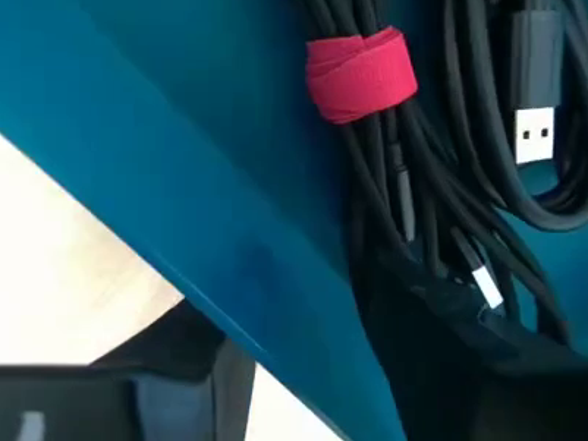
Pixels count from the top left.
1. Distance from the blue bin at <104, 25> to the red strap at <361, 76> (centimeters)? Round it. Just the number.
6
2. Can you estimate how wide the red strap at <361, 76> actually is (centimeters)? Round it. Just the number.
2
3. Guess how far the red strap at <361, 76> is from the lens. [centimeters] Round it. Just the number.
10
